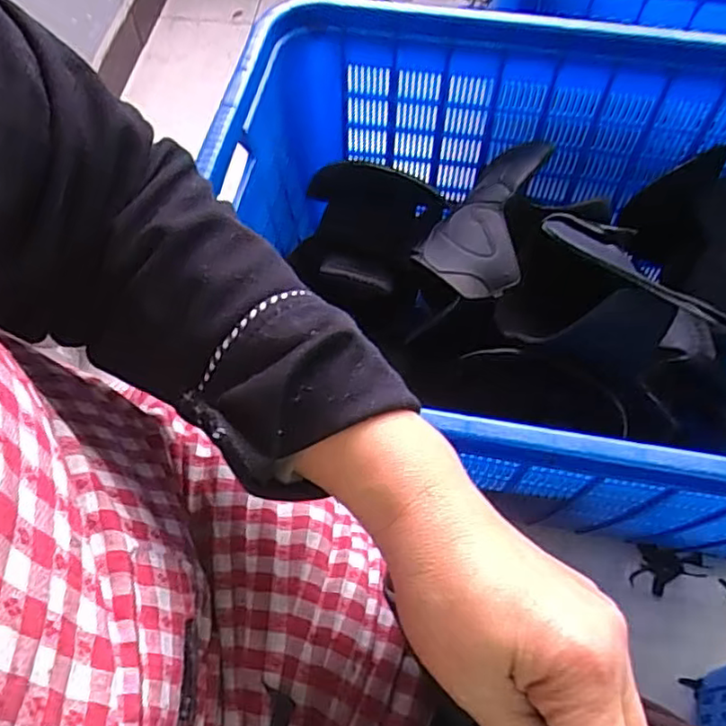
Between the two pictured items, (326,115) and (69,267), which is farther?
(326,115)

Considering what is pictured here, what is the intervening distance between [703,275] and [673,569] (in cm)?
36.4

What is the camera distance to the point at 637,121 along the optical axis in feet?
2.563

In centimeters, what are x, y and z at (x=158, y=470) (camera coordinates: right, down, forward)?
(-10.8, 5.7, 33.5)

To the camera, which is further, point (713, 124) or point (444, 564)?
point (713, 124)

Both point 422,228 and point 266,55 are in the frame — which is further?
point 422,228

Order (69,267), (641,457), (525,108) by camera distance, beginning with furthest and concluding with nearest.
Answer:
1. (525,108)
2. (641,457)
3. (69,267)

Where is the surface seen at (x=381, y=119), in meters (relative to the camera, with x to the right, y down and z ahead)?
(0.024, -0.323, 0.841)

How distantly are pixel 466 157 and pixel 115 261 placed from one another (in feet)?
2.257

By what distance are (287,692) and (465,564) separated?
0.135m

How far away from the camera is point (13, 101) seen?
218mm

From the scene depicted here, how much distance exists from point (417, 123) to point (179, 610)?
72.5 cm

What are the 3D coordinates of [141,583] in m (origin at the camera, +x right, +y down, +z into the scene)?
(-0.089, 0.089, 0.255)

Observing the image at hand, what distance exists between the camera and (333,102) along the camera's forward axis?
32.42 inches

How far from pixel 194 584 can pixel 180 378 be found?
0.310ft

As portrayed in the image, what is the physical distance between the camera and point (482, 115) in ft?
2.658

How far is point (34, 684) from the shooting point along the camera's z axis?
0.157 m

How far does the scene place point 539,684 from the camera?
21.6 cm

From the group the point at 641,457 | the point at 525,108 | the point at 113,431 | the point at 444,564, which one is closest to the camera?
the point at 444,564

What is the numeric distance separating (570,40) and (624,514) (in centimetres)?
53.2

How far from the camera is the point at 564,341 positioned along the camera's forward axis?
2.150 feet

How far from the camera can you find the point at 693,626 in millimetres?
763

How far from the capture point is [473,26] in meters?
0.721
